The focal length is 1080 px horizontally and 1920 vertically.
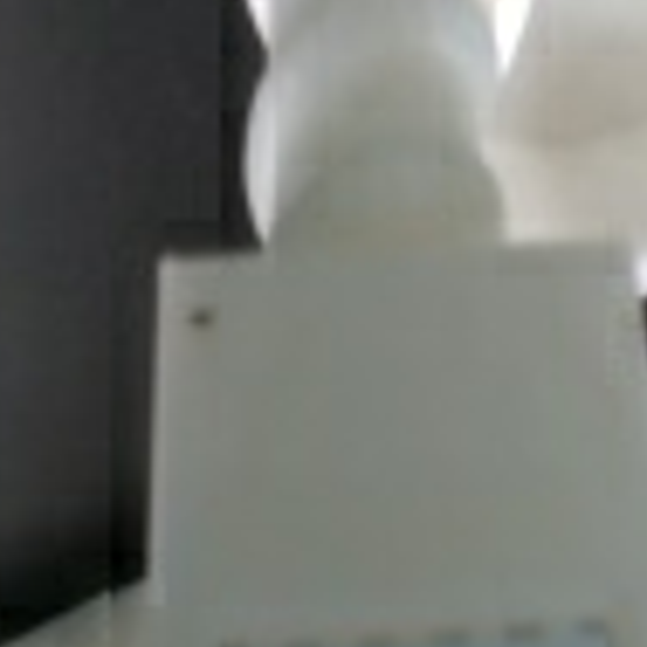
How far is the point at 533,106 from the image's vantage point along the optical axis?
0.544 ft

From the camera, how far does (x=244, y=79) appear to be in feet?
0.561

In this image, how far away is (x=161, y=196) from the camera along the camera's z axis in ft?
0.578

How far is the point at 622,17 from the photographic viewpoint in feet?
0.542

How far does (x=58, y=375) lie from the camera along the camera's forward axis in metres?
0.186

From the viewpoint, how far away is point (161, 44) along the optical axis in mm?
168

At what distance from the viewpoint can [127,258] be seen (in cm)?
17.9

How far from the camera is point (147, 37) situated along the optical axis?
0.168 m
